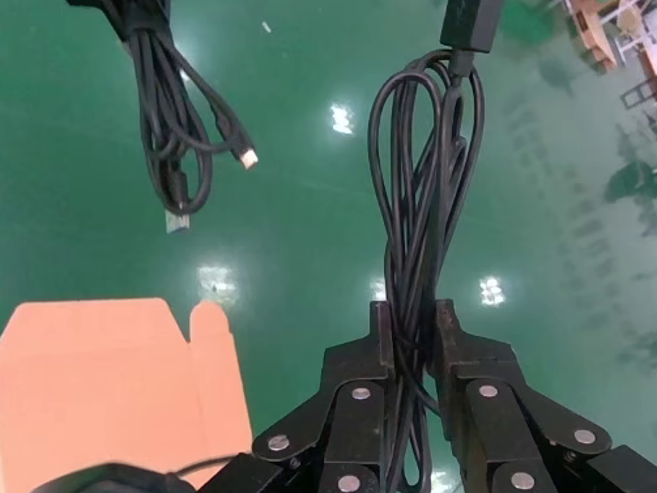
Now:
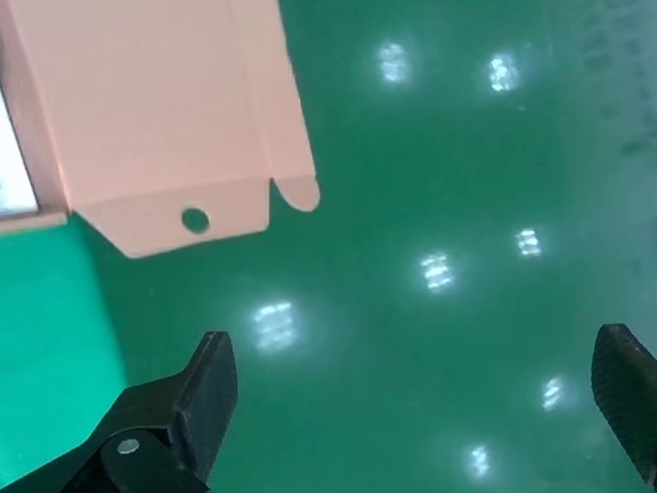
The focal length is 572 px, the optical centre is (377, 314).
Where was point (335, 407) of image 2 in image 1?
out of view
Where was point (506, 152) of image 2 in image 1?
hidden
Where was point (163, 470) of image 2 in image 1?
on the gripper
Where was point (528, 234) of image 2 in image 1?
out of view
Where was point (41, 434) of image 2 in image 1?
out of view
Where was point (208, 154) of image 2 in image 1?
out of view
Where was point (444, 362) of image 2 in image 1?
out of view
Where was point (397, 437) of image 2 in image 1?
out of view
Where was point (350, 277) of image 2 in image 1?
out of view
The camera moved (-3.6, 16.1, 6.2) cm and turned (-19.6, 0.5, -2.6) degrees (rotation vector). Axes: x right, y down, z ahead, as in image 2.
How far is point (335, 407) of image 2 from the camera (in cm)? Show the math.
Match in image 1: out of view, so can't triangulate
Depth by eye ≈ 65.9 cm
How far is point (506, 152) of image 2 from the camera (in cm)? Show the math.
Match in image 1: hidden, so can't triangulate
Depth by eye ≈ 94.2 cm
